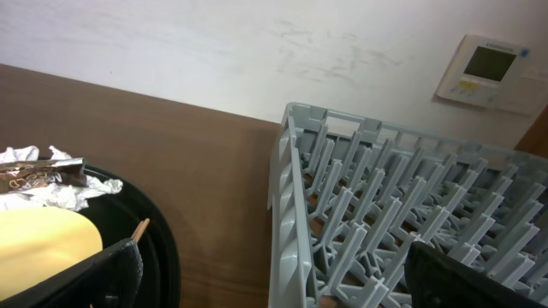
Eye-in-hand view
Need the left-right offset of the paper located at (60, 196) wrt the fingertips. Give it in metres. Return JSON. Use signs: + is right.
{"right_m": -0.23}
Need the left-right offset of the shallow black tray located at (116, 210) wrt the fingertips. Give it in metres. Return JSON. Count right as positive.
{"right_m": -0.17}
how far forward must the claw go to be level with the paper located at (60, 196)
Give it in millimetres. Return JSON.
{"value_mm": 174}
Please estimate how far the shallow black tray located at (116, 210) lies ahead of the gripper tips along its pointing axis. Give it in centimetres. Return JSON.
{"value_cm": 18}
